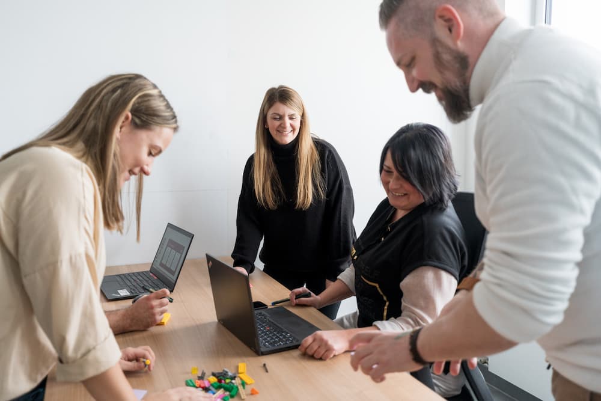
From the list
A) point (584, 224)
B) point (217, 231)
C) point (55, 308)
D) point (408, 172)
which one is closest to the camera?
point (584, 224)

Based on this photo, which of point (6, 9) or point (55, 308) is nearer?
point (55, 308)

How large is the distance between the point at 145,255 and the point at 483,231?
1.72 metres

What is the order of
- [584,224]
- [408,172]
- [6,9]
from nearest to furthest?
[584,224] < [408,172] < [6,9]

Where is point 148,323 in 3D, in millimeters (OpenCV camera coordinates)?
(-487, 395, 1665)

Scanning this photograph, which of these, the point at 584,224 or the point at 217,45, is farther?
the point at 217,45

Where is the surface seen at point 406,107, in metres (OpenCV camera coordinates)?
(0.66, -0.58, 3.21)

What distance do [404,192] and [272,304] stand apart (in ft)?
2.14

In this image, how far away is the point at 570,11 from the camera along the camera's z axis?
2811 mm

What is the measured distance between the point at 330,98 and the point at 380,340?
2.17 m

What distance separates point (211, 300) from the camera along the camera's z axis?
200 cm

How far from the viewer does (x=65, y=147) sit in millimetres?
1078

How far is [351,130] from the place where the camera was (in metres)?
3.08

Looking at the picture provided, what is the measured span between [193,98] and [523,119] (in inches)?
85.3

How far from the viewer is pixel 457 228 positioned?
5.51ft

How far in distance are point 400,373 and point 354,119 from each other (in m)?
1.98

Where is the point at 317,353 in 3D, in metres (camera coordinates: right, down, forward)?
(0.05, 0.42, 1.44)

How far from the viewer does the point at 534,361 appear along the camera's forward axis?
273cm

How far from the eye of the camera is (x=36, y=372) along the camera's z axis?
3.46ft

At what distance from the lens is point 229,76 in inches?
109

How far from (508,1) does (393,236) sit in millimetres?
1975

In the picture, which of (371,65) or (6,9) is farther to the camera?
(371,65)

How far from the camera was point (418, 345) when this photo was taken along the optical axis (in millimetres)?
915
